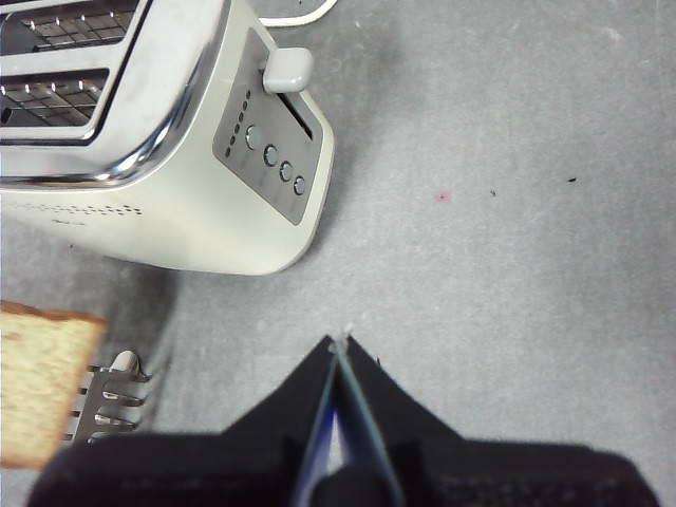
Determine the lateral and vertical displacement of the end effector required to align it with the bread near (48,349) in the tool frame. Answer in inches. Number only. Use signs: + is right and down.
Answer: (-6.6, +3.0)
Determine the lateral and vertical displacement of the end effector required to align it with the toaster near (167,139) in the tool frame. Answer in inches. Number only. Positive means right and down.
Answer: (-3.4, -1.6)
How far forward of the tool tip is the bread near (48,349), along the tool axis (inches)? Number only.
Answer: 4.6
How far away along the pointing direction is the toaster near (167,139) from the gripper fingertips (inches)? Number only.
Answer: 4.6
